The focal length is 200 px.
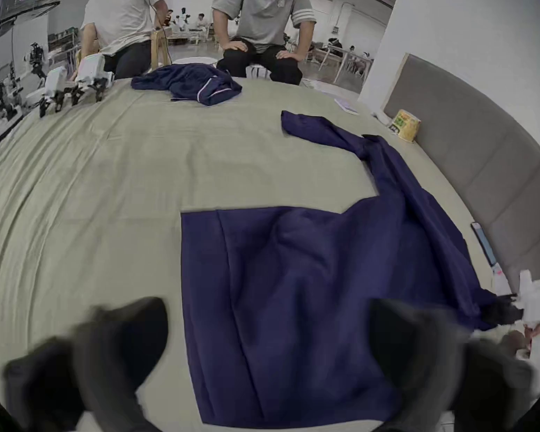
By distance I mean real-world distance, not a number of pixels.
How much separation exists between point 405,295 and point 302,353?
170mm

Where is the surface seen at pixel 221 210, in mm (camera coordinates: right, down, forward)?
(-61, -6, 245)

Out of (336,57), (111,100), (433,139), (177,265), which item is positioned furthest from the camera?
(336,57)

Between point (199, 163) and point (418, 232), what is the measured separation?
16.24 inches

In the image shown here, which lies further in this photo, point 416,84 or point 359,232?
point 416,84

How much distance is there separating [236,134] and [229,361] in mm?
400

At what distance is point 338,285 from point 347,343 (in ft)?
0.23

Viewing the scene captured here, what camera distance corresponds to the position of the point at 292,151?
39.5 cm

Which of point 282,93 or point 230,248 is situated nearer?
point 230,248

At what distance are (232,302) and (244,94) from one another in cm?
61.1

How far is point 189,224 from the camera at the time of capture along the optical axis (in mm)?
223

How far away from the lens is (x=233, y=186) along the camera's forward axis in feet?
1.00

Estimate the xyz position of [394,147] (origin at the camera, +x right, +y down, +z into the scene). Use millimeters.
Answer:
(430, -233, 569)

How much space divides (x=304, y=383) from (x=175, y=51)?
22.111 ft

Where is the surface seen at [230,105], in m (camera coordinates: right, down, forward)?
(-0.109, -0.307, 0.491)

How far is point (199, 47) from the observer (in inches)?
176.54

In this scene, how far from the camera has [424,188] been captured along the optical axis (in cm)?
45.0

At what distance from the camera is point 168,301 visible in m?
0.18

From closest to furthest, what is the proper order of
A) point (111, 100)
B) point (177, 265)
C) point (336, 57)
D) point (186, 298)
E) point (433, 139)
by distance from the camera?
point (186, 298), point (177, 265), point (111, 100), point (433, 139), point (336, 57)

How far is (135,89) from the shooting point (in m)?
0.51

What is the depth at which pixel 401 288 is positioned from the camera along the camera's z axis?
0.23m

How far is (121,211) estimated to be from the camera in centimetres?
23.3

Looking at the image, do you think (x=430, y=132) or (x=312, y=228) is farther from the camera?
(x=430, y=132)
